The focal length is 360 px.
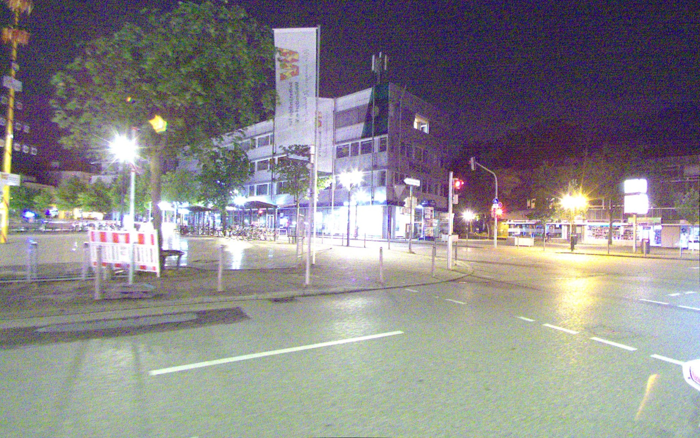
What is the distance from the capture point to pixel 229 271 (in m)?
9.57

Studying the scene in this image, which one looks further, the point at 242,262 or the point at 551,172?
the point at 551,172

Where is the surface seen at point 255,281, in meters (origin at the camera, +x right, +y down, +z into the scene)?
(-2.22, 1.33, 8.22)

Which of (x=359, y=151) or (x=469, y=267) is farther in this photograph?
(x=359, y=151)

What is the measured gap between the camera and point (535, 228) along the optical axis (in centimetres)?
5240

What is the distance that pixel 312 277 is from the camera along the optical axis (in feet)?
29.7

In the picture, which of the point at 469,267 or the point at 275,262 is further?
the point at 469,267

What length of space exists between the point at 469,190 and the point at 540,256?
99.2ft

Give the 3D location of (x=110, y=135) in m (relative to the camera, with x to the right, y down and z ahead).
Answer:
(-5.91, -2.02, 8.77)

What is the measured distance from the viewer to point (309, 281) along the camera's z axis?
327 inches

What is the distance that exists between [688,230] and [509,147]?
34.2 metres

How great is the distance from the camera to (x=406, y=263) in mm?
13103

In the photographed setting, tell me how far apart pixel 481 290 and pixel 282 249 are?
34.8ft

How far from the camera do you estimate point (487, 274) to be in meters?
11.4

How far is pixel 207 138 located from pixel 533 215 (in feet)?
141

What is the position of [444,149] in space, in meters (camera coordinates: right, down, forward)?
(12.14, -9.13, 47.39)

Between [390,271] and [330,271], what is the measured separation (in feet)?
6.12

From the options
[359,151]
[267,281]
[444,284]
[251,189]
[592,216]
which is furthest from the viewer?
[251,189]

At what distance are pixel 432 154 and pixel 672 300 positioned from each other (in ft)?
133

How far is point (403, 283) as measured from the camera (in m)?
9.09

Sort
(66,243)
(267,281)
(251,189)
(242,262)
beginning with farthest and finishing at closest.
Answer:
(251,189), (66,243), (242,262), (267,281)

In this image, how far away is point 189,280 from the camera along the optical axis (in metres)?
8.07

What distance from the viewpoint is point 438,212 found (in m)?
47.6
